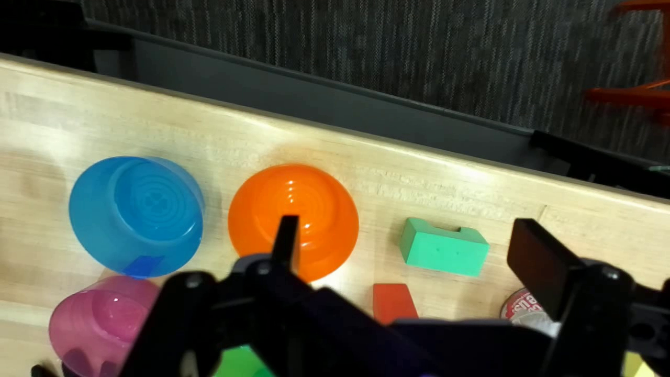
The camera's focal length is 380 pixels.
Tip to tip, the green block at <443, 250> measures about 8.3 centimeters.
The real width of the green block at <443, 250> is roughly 4.0 centimeters.
